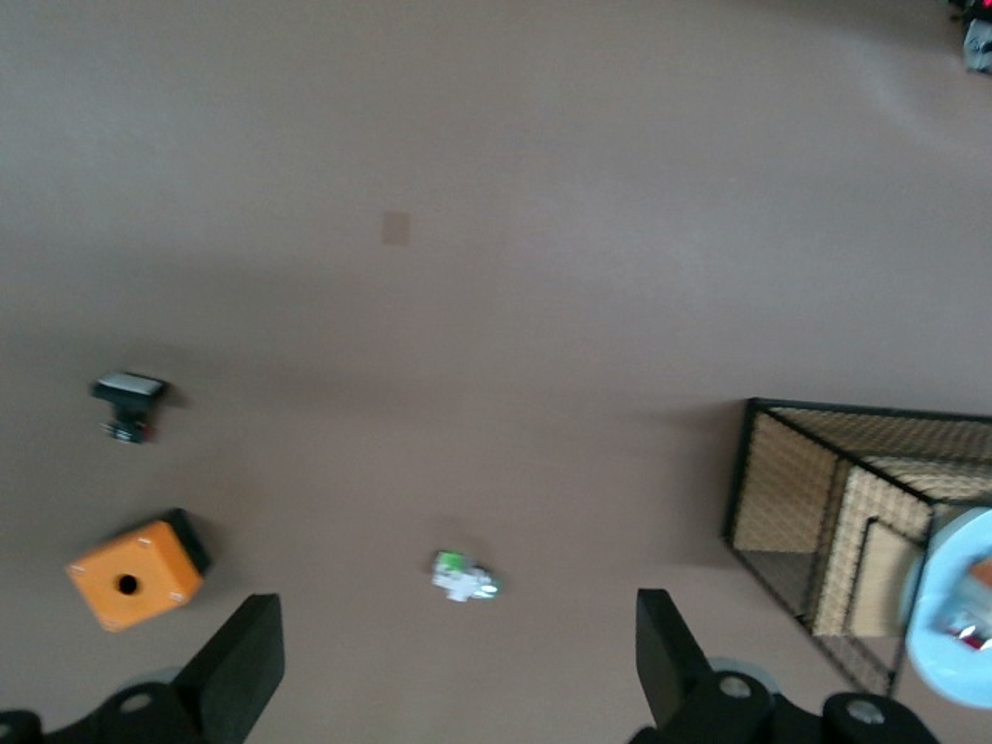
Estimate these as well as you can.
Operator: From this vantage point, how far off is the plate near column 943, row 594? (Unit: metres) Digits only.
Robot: 0.470
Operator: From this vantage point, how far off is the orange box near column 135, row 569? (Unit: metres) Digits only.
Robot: 0.532
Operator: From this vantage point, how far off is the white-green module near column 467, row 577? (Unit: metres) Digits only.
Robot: 0.589
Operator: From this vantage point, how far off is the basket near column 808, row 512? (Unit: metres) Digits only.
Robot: 0.521
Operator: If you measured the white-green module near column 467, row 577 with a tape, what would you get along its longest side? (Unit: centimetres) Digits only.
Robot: 6.7
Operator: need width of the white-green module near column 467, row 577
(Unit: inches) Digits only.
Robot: 1.6
